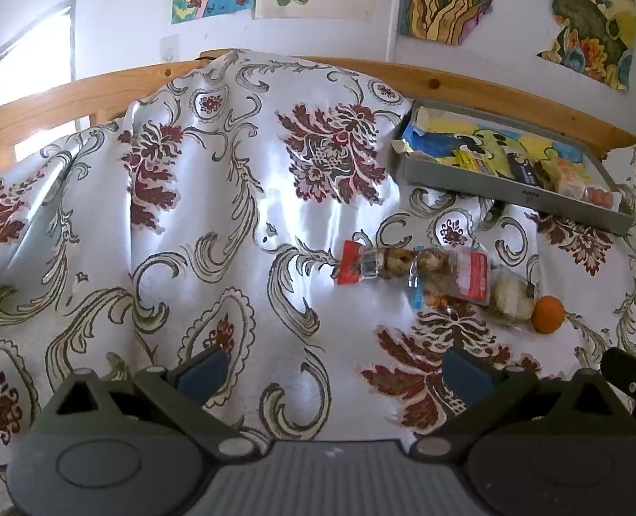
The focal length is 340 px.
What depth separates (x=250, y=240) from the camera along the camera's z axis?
261mm

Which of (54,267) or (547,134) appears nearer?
(54,267)

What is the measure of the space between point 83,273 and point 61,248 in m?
0.05

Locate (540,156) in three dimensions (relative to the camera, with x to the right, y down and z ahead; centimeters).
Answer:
(38.8, -18.2, 47.8)

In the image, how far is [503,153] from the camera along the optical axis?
1.550 feet

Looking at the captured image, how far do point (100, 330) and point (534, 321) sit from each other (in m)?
0.36

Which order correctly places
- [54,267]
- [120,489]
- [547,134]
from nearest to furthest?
[120,489]
[54,267]
[547,134]

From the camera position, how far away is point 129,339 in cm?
17.3

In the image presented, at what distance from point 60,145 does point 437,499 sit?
1.260 feet

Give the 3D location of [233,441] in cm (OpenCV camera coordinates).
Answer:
(-1.8, 3.7, 6.0)

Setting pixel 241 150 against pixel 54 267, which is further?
pixel 241 150

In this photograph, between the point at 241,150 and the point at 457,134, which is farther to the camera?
the point at 457,134

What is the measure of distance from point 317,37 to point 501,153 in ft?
1.43

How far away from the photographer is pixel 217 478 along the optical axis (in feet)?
0.16

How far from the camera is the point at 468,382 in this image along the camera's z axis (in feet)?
0.34

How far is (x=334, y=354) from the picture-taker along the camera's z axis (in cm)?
23.7

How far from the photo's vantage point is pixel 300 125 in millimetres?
397

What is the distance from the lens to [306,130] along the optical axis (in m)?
0.40

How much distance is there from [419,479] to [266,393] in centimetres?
15.3

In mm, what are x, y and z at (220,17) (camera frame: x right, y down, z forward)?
(-233, -560, 611)

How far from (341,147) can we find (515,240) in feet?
0.78

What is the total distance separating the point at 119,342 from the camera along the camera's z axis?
0.539ft

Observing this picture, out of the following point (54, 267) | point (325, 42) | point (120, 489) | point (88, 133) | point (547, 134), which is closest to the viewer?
point (120, 489)
